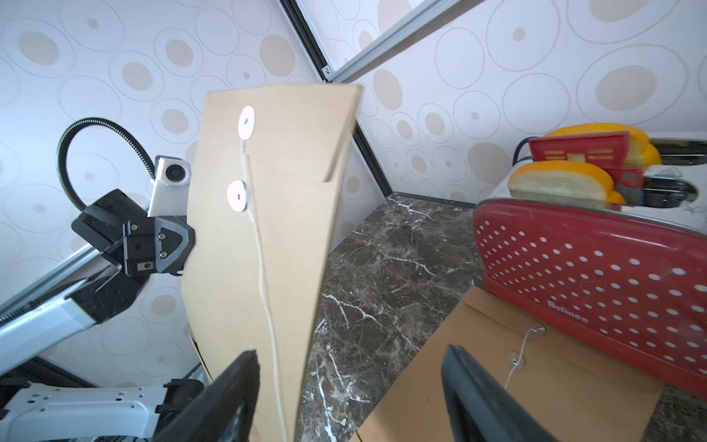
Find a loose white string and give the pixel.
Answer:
(262, 283)

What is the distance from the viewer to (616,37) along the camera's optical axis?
31.2cm

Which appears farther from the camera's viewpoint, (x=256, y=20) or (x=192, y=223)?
(x=256, y=20)

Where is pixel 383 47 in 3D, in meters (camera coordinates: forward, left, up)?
(0.549, -0.068, 0.357)

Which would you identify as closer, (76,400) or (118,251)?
(118,251)

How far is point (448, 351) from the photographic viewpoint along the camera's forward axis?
93mm

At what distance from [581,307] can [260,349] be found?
361 millimetres

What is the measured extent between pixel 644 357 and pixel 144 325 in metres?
0.996

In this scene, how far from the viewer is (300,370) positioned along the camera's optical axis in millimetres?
148

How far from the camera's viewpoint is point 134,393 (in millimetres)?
429

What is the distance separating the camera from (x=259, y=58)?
71.7 centimetres

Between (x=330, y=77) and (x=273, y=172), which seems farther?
(x=330, y=77)

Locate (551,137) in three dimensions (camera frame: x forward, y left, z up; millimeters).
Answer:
(279, -225, 87)

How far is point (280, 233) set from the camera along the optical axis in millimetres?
161

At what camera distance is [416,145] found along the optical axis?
0.724 m

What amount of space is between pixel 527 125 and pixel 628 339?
0.346 m

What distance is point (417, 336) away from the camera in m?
0.460

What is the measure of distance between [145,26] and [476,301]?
3.033 feet
